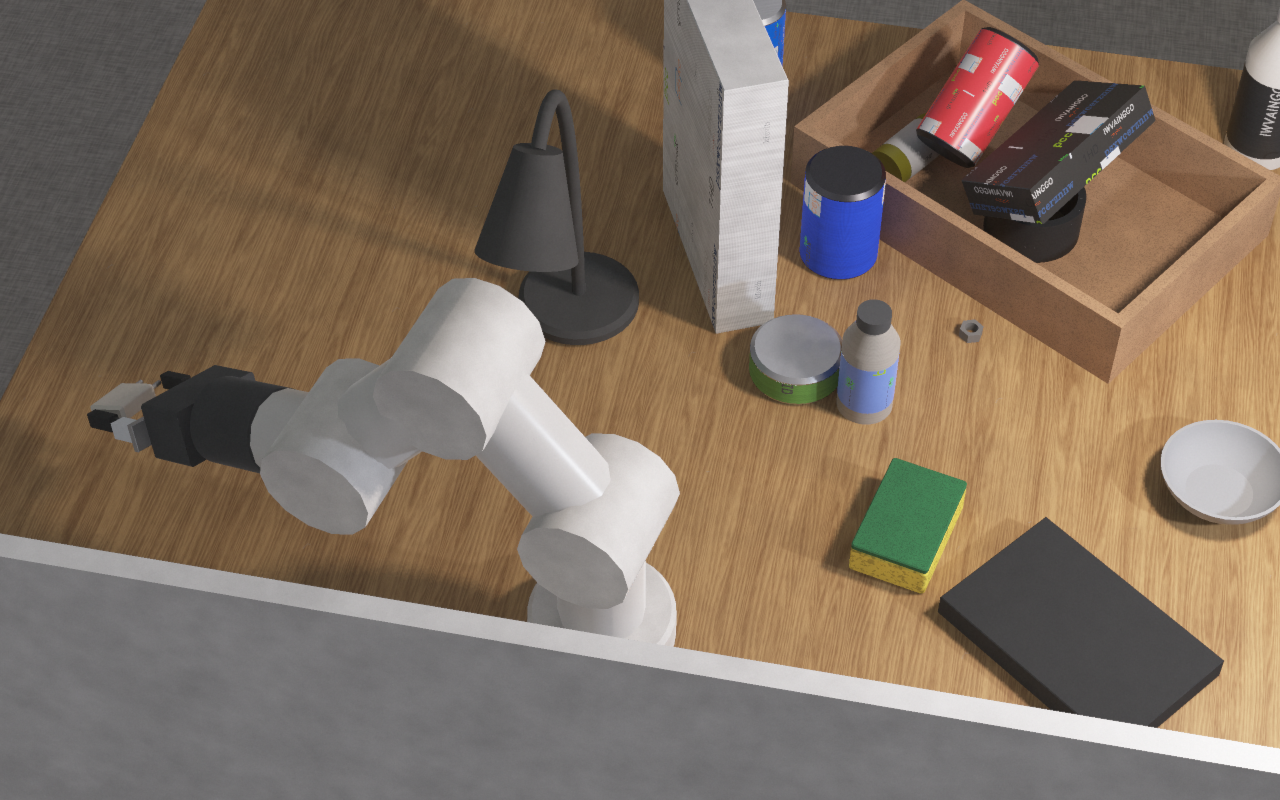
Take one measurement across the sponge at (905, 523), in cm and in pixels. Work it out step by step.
Actual span ~ 7.0 cm
Endpoints: (869, 507), (946, 542)
Span in the image = sqrt((946 - 869)**2 + (542 - 507)**2) = 85 px
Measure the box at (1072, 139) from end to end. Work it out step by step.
Actual span ~ 19.0 cm
Endpoints: (986, 215), (1134, 85)
Span in the image = sqrt((1134 - 986)**2 + (215 - 85)**2) = 197 px
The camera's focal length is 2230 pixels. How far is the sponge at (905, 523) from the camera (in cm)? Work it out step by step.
Depth = focal length * actual span / span in the image = 2230 * 7.0 / 85 = 183.6 cm
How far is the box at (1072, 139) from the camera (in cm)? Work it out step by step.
Depth = focal length * actual span / span in the image = 2230 * 19.0 / 197 = 215.1 cm
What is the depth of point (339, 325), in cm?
206.2
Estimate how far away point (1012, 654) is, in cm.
179.4
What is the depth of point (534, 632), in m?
1.600
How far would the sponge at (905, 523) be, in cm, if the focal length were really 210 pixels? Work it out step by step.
Depth = focal length * actual span / span in the image = 210 * 7.0 / 85 = 17.3 cm
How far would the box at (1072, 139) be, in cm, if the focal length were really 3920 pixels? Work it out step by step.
Depth = focal length * actual span / span in the image = 3920 * 19.0 / 197 = 378.1 cm
